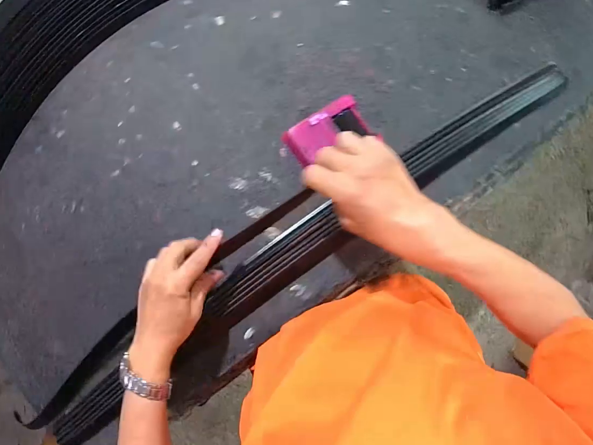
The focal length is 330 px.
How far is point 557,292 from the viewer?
0.863 ft

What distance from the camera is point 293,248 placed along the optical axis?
0.45 meters

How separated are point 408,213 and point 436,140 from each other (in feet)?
0.77

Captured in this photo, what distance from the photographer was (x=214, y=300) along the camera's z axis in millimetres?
441

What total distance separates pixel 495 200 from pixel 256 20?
1.32 metres

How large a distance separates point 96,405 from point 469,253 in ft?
1.96

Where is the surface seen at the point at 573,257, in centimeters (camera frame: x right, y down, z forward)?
(152.0, 13.0, 135.4)

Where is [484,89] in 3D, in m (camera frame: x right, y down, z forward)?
(0.314, -0.244, 0.475)

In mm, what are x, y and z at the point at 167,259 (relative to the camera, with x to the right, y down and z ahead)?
(-150, 38, 362)

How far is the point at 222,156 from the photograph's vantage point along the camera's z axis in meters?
0.47

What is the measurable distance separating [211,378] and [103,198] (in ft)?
1.06

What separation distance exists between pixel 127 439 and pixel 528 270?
0.48m

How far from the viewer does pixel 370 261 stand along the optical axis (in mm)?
496

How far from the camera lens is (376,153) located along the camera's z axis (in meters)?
0.32

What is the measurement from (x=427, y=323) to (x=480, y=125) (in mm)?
343

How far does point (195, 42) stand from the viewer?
1.552ft

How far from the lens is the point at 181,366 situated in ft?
1.44

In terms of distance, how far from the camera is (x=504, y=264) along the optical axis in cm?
27.5
